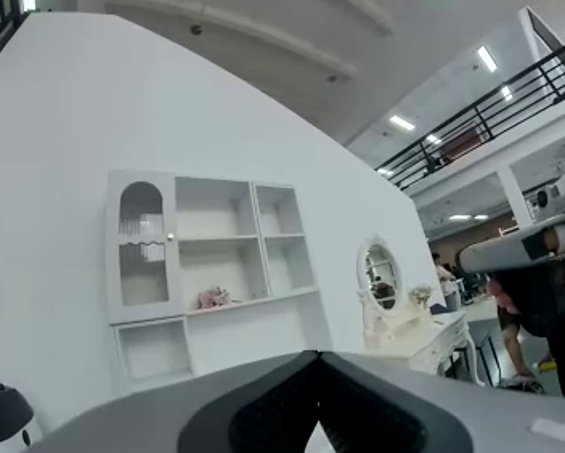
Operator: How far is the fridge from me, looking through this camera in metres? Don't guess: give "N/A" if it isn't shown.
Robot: N/A
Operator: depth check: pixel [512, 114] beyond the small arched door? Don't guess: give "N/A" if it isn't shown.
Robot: yes
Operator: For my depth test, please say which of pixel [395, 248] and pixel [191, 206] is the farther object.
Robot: pixel [395, 248]
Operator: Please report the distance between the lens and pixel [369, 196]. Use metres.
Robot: 2.17
